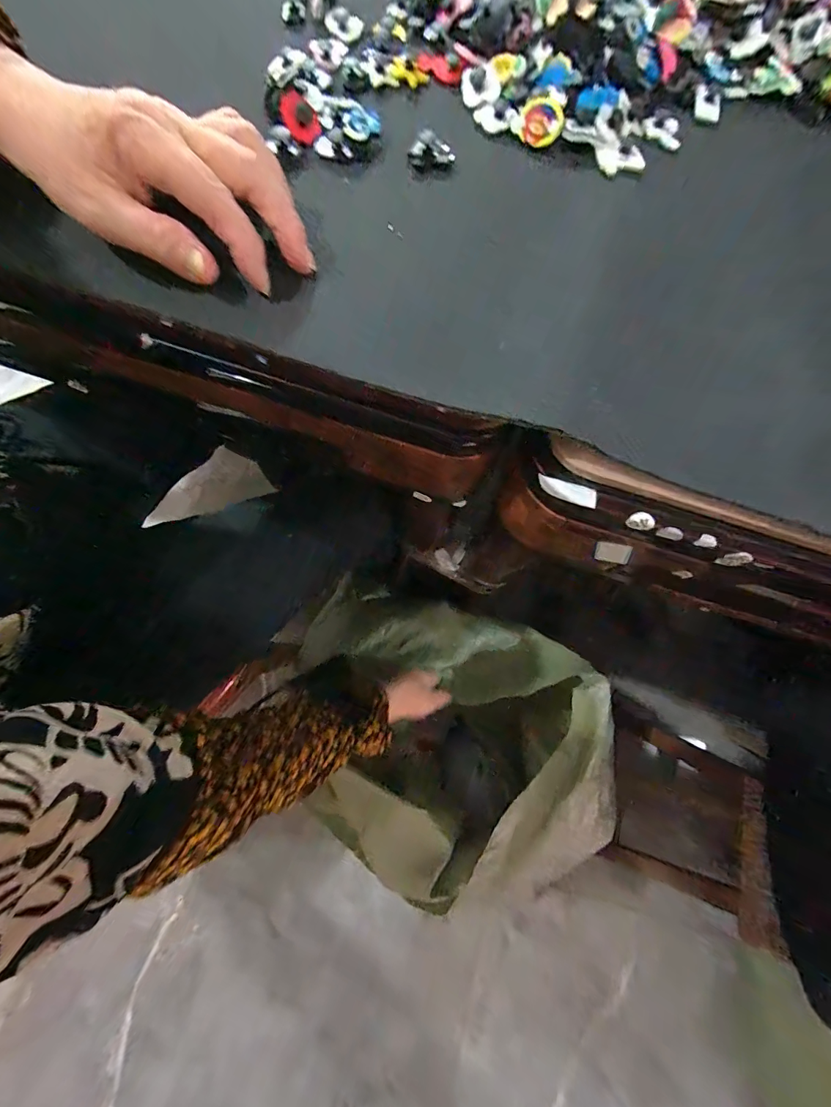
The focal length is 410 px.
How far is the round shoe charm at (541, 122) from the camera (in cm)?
26.5
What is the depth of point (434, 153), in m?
0.259
